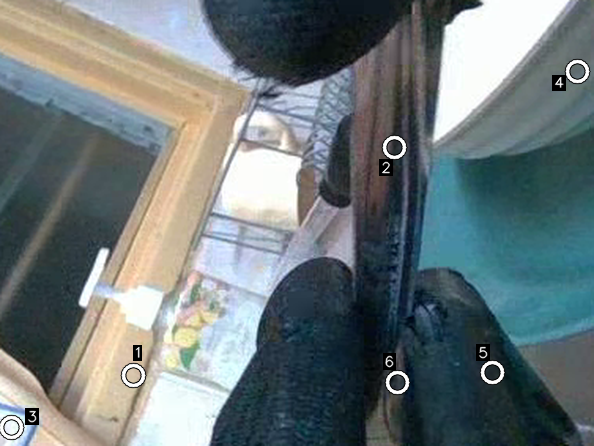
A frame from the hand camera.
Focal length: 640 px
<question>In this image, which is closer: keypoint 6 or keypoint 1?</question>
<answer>Keypoint 6</answer>
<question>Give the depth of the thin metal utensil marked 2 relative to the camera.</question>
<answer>Roughly 3.0 inches</answer>
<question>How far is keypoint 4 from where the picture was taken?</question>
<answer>Roughly 5.8 inches</answer>
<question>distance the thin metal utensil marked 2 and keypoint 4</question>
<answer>Roughly 3.6 inches</answer>
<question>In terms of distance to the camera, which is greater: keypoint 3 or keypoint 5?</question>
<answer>Keypoint 3</answer>
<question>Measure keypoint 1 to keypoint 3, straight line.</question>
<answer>Roughly 4.4 inches</answer>
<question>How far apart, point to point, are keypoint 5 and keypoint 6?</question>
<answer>Roughly 0.6 inches</answer>
